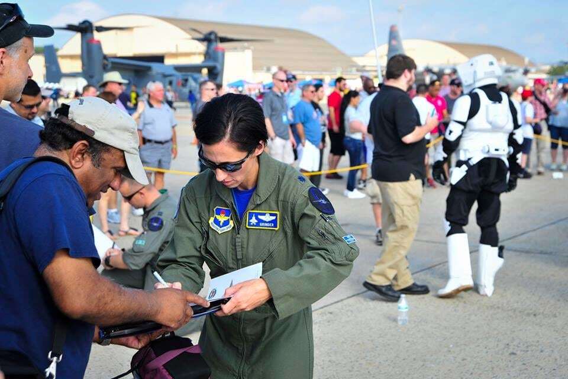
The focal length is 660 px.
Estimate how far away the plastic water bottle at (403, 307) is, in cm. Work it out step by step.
Edge pixels: (403, 294), (402, 325)
Physical span ≈ 25.9 cm
Apparent span = √((403 − 402)² + (325 − 294)²) = 31 px
Distance from the camera = focal length × physical span / apparent span = 660 × 25.9 / 31 = 551.4 cm
